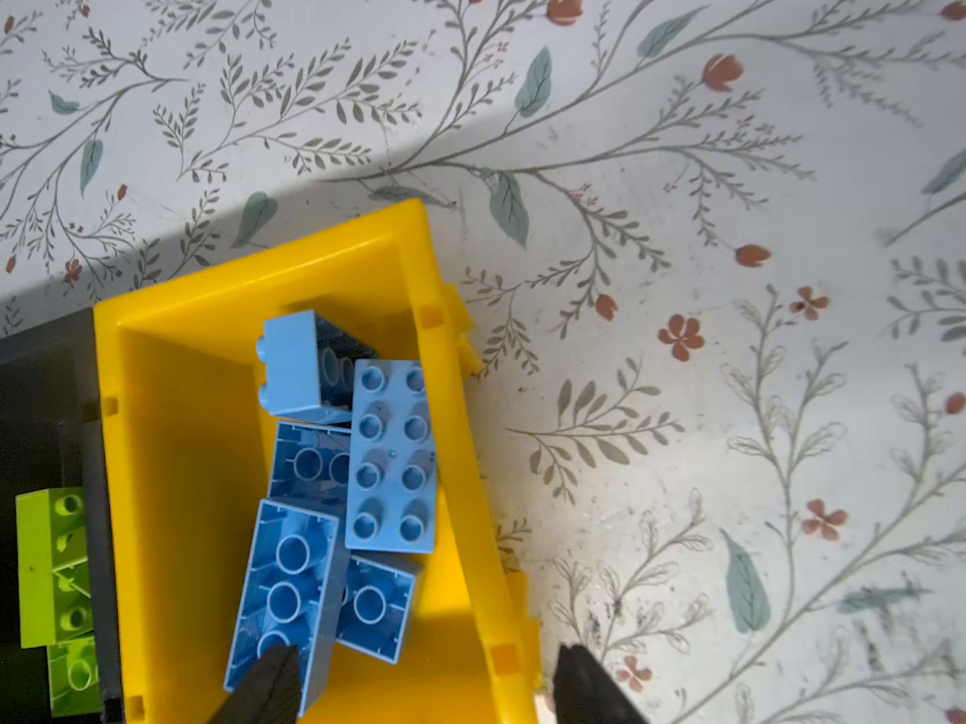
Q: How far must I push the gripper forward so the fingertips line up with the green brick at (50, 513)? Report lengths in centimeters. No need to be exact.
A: 11 centimeters
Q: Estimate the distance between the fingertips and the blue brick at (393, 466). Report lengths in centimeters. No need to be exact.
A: 8 centimeters
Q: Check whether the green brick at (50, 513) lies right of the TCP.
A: nope
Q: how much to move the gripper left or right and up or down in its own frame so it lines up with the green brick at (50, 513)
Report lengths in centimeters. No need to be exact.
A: 18 centimeters left, then 5 centimeters down
